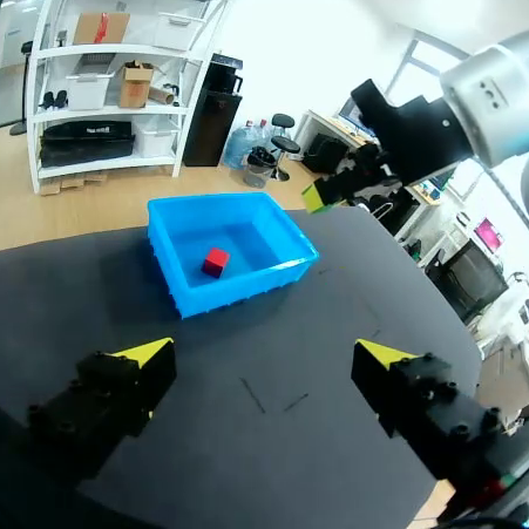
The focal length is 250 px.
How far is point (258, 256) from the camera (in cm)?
43.4
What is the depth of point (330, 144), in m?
2.669
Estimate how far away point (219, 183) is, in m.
1.932
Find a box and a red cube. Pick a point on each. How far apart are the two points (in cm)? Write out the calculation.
Box: at (183, 225), depth ≈ 38.9 cm
Red cube: at (215, 262), depth ≈ 34.7 cm
Difference in the image plane ≈ 8.5 cm
Depth difference = 38.9 - 34.7 = 4.2 cm
Distance = sqrt(difference in the image plane^2 + depth difference^2) = sqrt(8.5^2 + 4.2^2) = 9.5 cm
